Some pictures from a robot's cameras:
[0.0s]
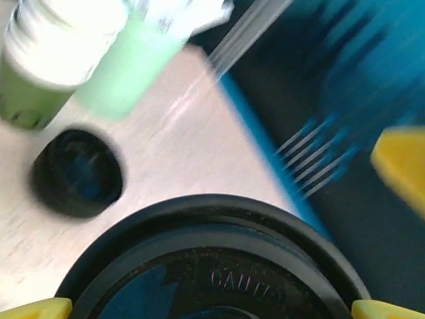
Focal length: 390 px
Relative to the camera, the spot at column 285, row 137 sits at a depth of 81.5 centimetres.
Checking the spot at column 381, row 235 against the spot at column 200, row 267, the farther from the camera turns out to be the spot at column 381, row 235.
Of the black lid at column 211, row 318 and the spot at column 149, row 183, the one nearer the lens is the black lid at column 211, row 318.
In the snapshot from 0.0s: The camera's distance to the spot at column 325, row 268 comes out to 9.7 centimetres.
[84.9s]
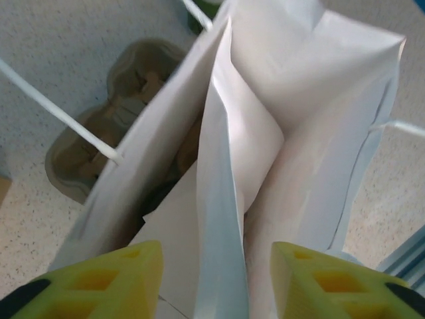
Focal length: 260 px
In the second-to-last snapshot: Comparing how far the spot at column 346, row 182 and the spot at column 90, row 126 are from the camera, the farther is the spot at column 346, row 182.
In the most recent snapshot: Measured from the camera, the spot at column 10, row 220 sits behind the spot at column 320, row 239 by 19.1 centimetres.
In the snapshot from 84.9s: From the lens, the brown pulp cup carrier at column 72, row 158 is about 28.4 centimetres away.
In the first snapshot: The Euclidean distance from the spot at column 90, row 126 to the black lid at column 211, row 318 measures 47.1 centimetres.
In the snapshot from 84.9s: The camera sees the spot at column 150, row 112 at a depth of 12.4 centimetres.
